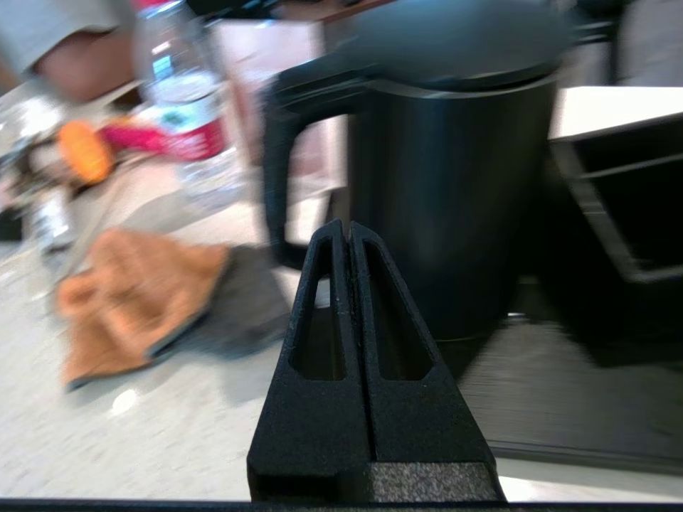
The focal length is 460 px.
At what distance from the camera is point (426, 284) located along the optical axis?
299 millimetres

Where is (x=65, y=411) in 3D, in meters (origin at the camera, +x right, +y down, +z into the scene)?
(-0.192, 0.108, 0.307)

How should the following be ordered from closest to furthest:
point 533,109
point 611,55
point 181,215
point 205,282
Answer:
point 533,109 → point 205,282 → point 181,215 → point 611,55

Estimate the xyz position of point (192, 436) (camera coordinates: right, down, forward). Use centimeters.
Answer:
(-9.7, 11.7, 29.2)

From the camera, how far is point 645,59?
144.4cm

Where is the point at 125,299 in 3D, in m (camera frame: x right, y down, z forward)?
(-0.157, 0.031, 0.326)

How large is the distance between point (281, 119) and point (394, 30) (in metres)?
0.08

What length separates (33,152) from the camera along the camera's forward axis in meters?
0.51

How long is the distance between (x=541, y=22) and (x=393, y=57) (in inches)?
3.19

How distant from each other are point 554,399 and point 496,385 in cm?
3.4

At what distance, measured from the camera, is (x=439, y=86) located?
0.723 feet

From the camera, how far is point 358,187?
276 millimetres

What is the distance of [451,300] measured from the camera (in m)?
0.31

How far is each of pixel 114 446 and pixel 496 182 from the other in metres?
0.28

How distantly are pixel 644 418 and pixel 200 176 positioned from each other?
0.39m

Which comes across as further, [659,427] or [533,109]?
[659,427]

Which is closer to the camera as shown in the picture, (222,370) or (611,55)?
(222,370)

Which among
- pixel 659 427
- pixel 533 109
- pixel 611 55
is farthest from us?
pixel 611 55

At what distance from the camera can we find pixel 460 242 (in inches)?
10.94

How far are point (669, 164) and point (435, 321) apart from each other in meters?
0.18

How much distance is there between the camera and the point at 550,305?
1.131ft

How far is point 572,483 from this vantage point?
26.7cm

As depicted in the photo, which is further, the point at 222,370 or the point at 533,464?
the point at 222,370
